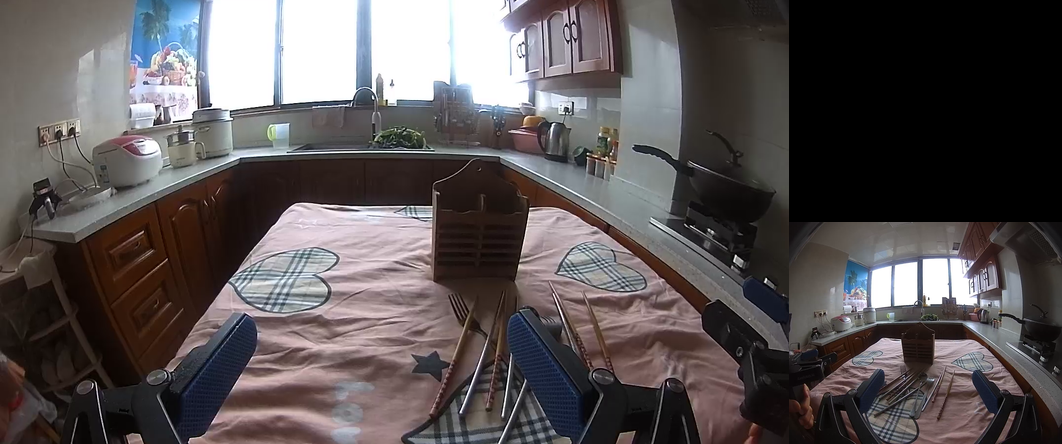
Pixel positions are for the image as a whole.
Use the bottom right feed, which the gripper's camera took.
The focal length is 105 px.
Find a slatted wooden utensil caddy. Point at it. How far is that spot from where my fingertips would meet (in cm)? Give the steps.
Where the fingertips would meet: pixel (928, 368), depth ≈ 12.9 cm
Slatted wooden utensil caddy: pixel (918, 347), depth ≈ 46.9 cm
Ahead = object depth - fingertip depth = 46.9 - 12.9 = 34.0 cm
Right of the fingertips ≈ -4.3 cm
Down from the fingertips ≈ 0.2 cm
Straight-line distance = sqrt(ahead^2 + right^2 + down^2) = sqrt(34.0^2 + (-4.3)^2 + 0.2^2) = 34.3 cm
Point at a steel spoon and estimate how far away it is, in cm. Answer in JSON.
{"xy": [922, 377], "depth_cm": 35.4}
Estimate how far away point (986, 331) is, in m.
0.90
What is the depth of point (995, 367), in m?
0.40
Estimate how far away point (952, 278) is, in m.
2.03
